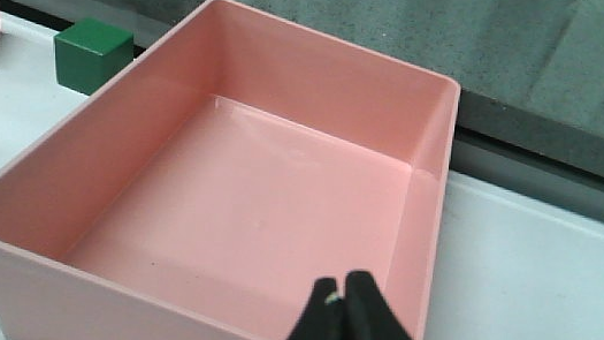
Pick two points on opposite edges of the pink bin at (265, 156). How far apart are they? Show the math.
True size ≈ 23.7 cm
Edges: (37, 143), (429, 281)
Apparent size = √((429 - 37)² + (281 - 143)²) = 416 px
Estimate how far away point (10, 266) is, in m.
0.28
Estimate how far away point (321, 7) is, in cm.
57.6
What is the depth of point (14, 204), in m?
0.32
